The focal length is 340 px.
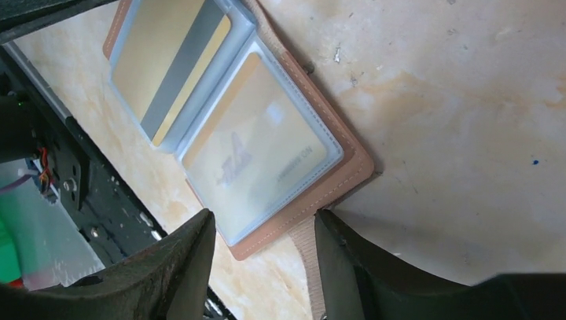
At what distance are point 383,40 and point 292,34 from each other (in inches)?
1.50

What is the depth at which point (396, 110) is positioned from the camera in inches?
4.72

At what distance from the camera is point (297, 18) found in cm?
13.4

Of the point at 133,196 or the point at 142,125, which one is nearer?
the point at 142,125

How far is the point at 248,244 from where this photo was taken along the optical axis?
0.178 metres

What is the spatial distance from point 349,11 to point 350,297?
0.308 feet

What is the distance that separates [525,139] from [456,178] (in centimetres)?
2.3

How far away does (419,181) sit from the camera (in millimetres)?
122

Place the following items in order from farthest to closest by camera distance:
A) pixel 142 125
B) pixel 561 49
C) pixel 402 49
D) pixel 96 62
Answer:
1. pixel 96 62
2. pixel 142 125
3. pixel 402 49
4. pixel 561 49

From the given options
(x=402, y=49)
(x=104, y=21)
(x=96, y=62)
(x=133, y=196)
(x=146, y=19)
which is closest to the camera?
(x=402, y=49)

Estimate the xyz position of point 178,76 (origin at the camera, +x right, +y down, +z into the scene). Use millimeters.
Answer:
(-52, -41, 169)

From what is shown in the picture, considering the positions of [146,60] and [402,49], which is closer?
[402,49]

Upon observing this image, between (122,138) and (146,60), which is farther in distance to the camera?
(122,138)

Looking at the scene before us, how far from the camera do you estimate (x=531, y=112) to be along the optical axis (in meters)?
0.097

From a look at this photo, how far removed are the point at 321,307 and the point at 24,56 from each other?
14.46 inches

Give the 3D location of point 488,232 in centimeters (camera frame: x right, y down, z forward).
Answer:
(6.8, 2.4, 11.2)

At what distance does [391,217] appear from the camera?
132mm

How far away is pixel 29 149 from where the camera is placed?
32.1 cm

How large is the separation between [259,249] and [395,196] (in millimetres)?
79

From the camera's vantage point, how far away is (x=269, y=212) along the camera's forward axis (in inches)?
6.40

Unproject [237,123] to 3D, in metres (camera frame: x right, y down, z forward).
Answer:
(-0.021, -0.017, 0.159)

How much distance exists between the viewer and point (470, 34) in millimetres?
101

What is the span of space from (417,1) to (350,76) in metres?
0.032
